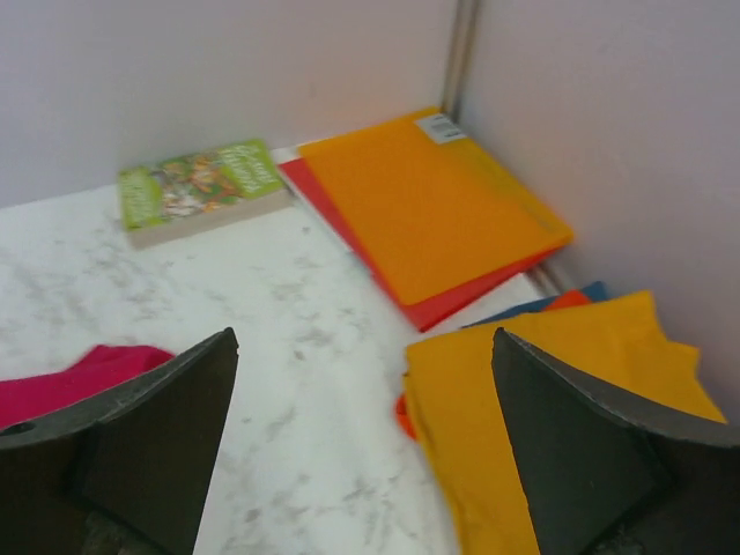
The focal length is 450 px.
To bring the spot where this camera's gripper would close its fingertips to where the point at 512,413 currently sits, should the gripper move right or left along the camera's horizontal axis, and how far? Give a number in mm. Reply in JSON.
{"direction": "right", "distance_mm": 43}

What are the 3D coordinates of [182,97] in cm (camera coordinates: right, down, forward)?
(-23.5, -22.9, 56.8)

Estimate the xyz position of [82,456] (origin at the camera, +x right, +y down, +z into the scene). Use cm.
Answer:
(-4.4, 2.8, 7.0)

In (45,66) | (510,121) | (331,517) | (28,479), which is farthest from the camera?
(510,121)

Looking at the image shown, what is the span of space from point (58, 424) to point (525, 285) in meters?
0.50

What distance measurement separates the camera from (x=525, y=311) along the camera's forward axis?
476 millimetres

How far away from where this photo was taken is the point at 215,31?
52.3 cm

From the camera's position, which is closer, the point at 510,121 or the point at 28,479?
the point at 28,479

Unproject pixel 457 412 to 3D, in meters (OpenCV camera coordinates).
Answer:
(0.072, 0.107, 0.361)

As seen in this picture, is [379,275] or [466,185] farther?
[466,185]

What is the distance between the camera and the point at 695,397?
0.35 meters

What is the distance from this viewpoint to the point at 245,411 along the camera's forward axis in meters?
0.42

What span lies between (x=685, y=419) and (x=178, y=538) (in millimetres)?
108

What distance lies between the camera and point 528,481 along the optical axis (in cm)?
11.5

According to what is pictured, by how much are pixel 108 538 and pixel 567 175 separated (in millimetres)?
559

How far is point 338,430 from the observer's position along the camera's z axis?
416 millimetres

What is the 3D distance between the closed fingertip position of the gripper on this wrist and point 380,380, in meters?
0.31

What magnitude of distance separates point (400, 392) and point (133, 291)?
315mm

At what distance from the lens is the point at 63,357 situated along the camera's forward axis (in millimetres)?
453

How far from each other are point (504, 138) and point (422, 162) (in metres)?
0.12

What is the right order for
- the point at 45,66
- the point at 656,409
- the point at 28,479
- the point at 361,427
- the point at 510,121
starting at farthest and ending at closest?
1. the point at 510,121
2. the point at 45,66
3. the point at 361,427
4. the point at 656,409
5. the point at 28,479

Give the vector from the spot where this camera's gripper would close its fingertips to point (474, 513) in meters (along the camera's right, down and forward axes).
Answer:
(0.080, 0.150, 0.178)

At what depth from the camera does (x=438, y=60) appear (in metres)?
0.66

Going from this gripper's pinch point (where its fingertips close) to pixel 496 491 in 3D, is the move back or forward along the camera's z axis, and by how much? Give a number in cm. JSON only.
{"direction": "forward", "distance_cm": 18.2}

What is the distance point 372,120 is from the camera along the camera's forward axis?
0.70 meters

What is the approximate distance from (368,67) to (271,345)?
1.342 ft

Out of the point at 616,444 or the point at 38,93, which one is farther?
the point at 38,93
